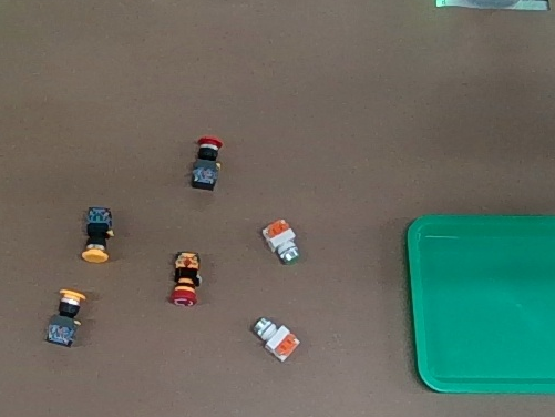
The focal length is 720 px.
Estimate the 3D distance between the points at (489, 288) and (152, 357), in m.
0.513
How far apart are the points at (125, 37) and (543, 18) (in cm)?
71.5
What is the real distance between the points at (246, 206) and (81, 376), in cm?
35.8
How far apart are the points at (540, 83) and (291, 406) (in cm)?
67.9
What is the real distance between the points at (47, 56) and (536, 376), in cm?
91.1
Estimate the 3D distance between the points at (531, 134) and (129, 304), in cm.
69.9
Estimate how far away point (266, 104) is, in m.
1.184
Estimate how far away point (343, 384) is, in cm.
103.6
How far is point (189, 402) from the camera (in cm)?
103.2
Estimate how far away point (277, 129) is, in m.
1.169
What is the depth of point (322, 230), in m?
1.118
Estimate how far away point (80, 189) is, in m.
1.139
